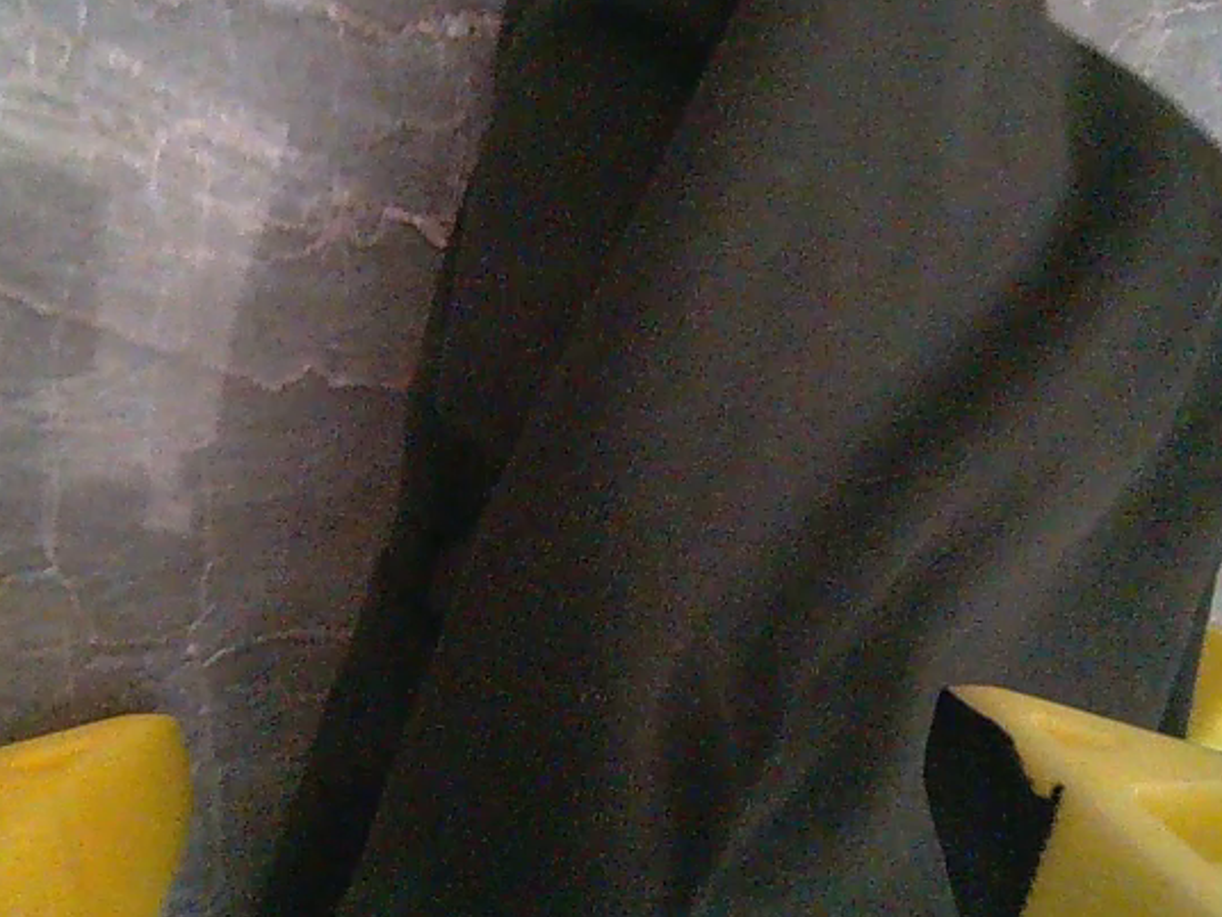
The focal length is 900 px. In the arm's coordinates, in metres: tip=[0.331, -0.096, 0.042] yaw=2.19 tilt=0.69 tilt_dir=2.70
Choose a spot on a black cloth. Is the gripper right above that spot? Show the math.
Black cloth: at (737, 448)
Going straight down, the gripper lands at: (513, 707)
Error right in the image ≈ 0.035 m
Error up in the image ≈ 0.025 m
Image right, in the arm's axes = (cos(yaw), sin(yaw)) = (cos(2.19), sin(2.19)) = (-0.580, 0.814)
Image up, in the arm's axes = (-sin(yaw), cos(yaw)) = (-0.814, -0.580)
Move = error right · image right + error up · image up = 0.035 · (-0.580, 0.814) + 0.025 · (-0.814, -0.580) = (-0.041, 0.014) m
Target = tip + move = (0.331, -0.096) + (-0.041, 0.014) = (0.290, -0.082) m
Distance to move = √((-0.041)² + 0.014²) = 0.043 m
Lined up (within 0.02 m)? 0.043 ≥ 0.02, so no
